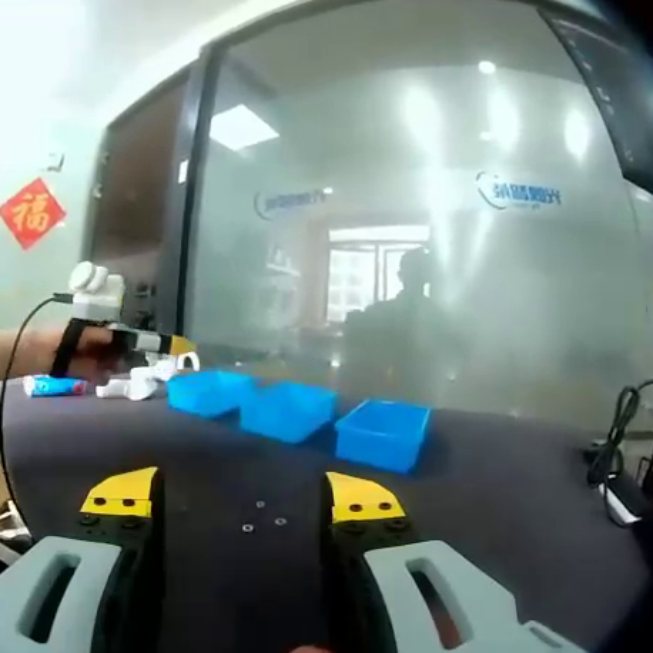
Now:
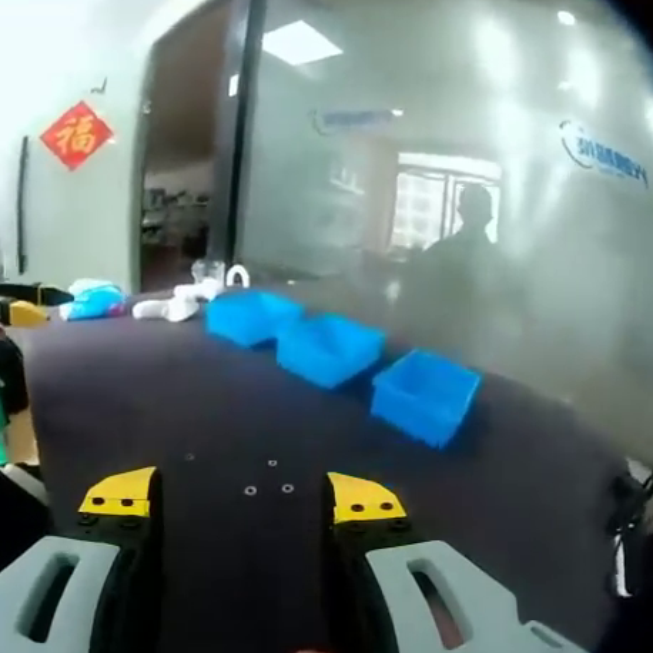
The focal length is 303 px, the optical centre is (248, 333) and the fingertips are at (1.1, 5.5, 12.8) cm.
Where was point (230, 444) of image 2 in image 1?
[216, 494]
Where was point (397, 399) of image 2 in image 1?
[360, 437]
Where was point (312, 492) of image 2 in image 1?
[307, 505]
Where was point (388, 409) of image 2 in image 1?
[352, 450]
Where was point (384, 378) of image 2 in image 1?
[345, 422]
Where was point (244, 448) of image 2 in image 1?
[231, 495]
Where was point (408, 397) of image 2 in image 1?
[370, 433]
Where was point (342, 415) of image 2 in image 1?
[312, 463]
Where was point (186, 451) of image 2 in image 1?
[178, 504]
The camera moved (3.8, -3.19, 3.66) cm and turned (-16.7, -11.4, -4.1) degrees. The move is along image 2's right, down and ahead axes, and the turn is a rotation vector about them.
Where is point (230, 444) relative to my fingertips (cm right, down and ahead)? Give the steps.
In image 1: (216, 494)
Lens distortion: too large to triangulate
Depth ≈ 29.4 cm
Right of the camera ≈ -1.9 cm
Down from the camera ≈ 11.2 cm
Offset = (right, down, depth) − fingertips = (-1.9, 11.2, 29.4) − (1.1, 5.5, 12.8) = (-3.0, 5.7, 16.6) cm
Between the fingers? no
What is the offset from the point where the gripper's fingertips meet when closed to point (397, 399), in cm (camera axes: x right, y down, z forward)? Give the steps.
In image 1: (360, 437)
Lens distortion: too large to triangulate
Depth ≈ 31.9 cm
Right of the camera ≈ 17.3 cm
Down from the camera ≈ 7.7 cm
Offset = (right, down, depth) − fingertips = (17.3, 7.7, 31.9) − (1.1, 5.5, 12.8) = (16.2, 2.2, 19.1) cm
Between the fingers? no
